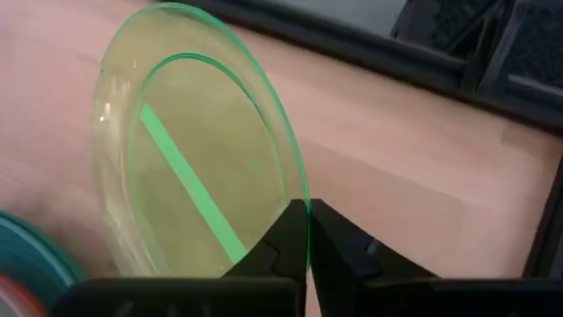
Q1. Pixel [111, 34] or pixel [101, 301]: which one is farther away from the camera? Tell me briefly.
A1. pixel [111, 34]

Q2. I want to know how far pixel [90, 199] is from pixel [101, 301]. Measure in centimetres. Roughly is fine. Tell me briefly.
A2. roughly 24 centimeters

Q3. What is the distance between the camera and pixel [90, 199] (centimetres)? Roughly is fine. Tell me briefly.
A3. Roughly 24 centimeters.

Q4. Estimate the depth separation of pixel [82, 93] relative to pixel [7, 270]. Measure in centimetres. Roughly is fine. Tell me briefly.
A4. Looks like 5 centimeters.

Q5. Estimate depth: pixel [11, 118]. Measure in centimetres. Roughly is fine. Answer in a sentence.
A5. I'd estimate 25 centimeters.

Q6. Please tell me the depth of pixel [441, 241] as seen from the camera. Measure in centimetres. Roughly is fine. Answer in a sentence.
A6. It's 22 centimeters away.

